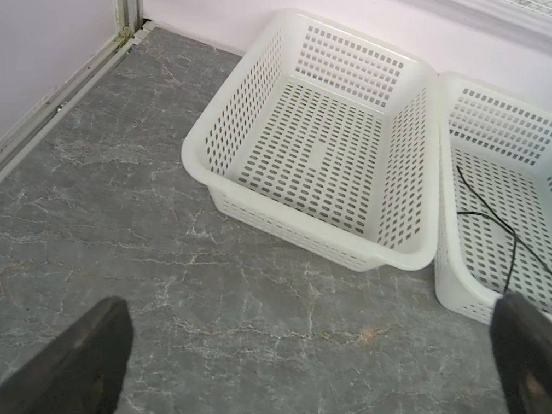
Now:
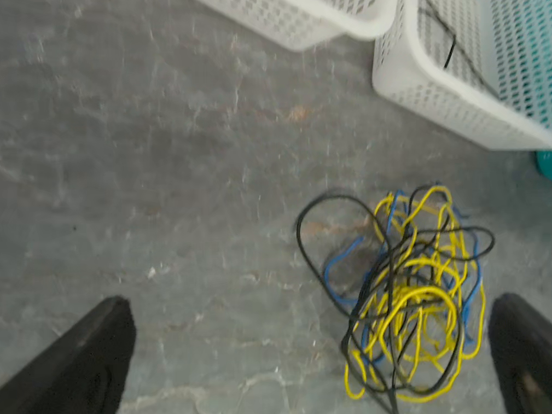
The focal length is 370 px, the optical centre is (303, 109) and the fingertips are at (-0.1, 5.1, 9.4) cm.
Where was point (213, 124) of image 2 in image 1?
[291, 352]
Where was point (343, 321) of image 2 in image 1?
out of view
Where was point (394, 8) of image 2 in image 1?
[437, 236]
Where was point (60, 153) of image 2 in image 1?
[173, 389]
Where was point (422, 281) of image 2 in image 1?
out of view
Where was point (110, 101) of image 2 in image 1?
[210, 336]
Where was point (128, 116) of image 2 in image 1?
[223, 349]
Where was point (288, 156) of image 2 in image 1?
[360, 384]
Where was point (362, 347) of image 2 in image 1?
out of view
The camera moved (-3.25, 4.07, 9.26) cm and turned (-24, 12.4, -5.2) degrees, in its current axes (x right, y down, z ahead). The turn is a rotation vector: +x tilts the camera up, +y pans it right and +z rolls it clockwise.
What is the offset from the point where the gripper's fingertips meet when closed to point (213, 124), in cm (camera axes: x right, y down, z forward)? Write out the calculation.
Match in image 1: (291, 352)
Lens distortion: small, but non-square pixels can throw off triangulation
Estimated depth ≈ 31.0 cm
Right of the camera = (x - centre x) × depth / focal length = (213 - 303) × 31.0 / 370 = -7.5 cm
Down from the camera = (y - centre y) × depth / focal length = (124 - 109) × 31.0 / 370 = 1.3 cm
From the fingertips = (right, down, depth) - fingertips = (-7.5, 1.3, 31.0) - (-0.1, 5.1, 9.4) = (-7.4, -3.8, 21.6) cm
Between the fingers? no
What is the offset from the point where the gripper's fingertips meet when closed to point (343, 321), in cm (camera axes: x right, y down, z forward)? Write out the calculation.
Match in image 1: out of view, so can't triangulate
Estimated depth ≈ 30.4 cm
Right of the camera ≈ 3.2 cm
Down from the camera ≈ 16.3 cm
From the fingertips = (right, down, depth) - fingertips = (3.2, 16.3, 30.4) - (-0.1, 5.1, 9.4) = (3.3, 11.2, 21.0) cm
Between the fingers? no
